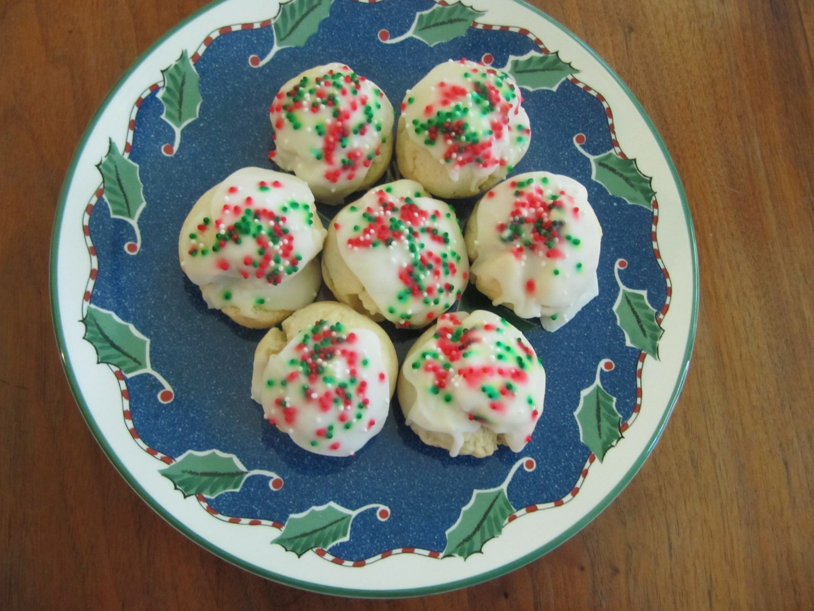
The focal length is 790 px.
How wide is the pale cookie base seen at (309,319) where the fingers would close on it? I need it in cm. Digits only. 4.4
Does a 10 cm opening suffice to grasp the cookie seen at (255,246) across its width? Yes
Estimate how far the cookie seen at (255,246) lies from the frosted cookie seen at (536,247) in the physical scene. I need it in cm. Digits only. 9.2
Width across the frosted cookie seen at (536,247), please. I need it in cm. Digits only. 4.5
Depth estimate for the cookie seen at (255,246), please. I need it in cm. Digits only. 25.3
